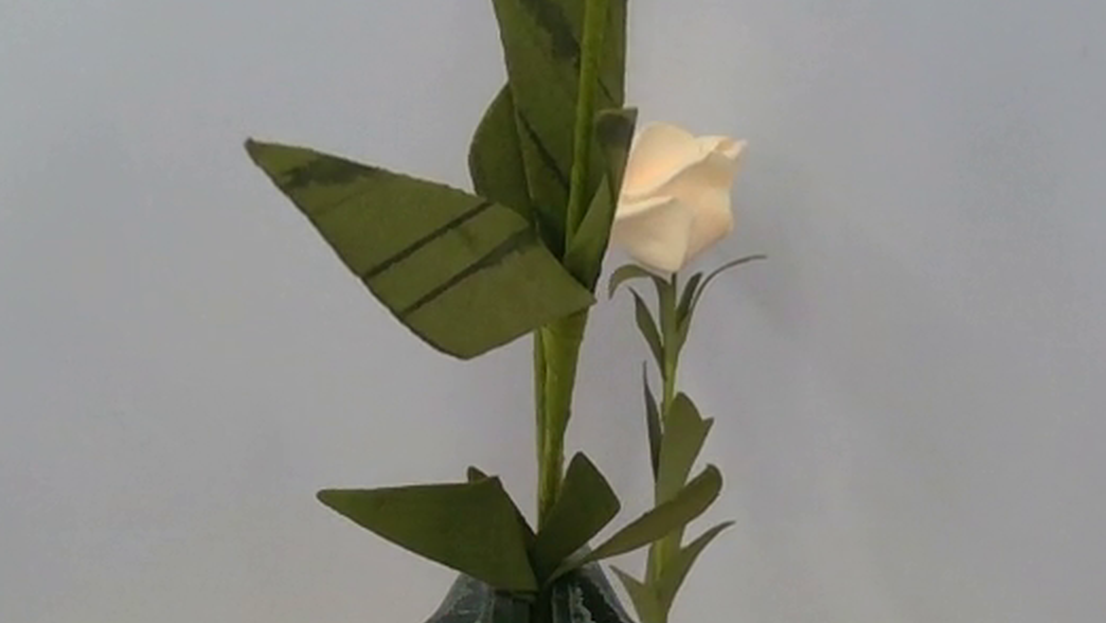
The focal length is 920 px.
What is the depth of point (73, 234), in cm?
34.6
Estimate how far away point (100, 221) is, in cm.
34.1
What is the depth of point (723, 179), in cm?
25.1
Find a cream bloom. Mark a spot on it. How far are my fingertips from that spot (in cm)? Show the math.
Where the fingertips would meet: at (539, 559), depth ≈ 14.9 cm
Cream bloom: at (672, 219), depth ≈ 24.9 cm
Ahead = object depth − fingertip depth = 24.9 − 14.9 = 10.0 cm
Right of the fingertips ≈ 3.3 cm
Down from the fingertips ≈ -7.8 cm
Total distance = √(ahead² + right² + down²) = √(10.0² + 3.3² + (-7.8)²) = 13.1 cm
